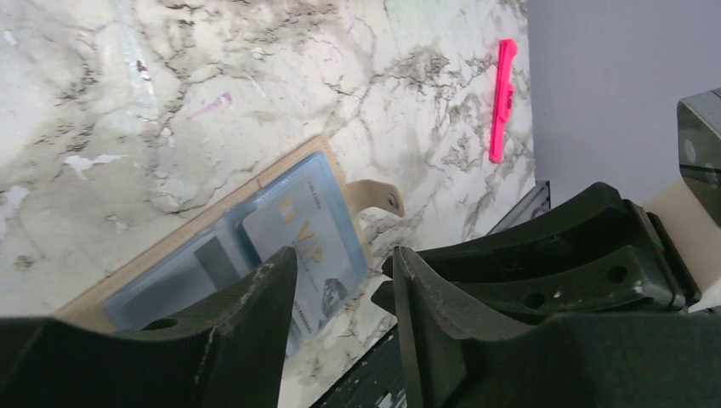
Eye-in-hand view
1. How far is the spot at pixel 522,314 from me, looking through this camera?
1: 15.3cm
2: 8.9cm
1
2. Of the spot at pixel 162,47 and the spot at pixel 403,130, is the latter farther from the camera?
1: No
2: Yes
2
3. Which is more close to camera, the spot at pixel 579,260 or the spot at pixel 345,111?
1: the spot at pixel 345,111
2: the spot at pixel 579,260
2
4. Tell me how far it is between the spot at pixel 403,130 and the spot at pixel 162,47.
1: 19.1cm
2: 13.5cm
1
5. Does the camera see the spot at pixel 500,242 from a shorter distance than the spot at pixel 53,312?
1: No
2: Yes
1
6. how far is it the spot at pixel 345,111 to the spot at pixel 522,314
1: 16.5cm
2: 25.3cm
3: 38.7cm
1
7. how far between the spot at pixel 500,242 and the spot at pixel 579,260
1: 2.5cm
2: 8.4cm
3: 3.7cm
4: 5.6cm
3
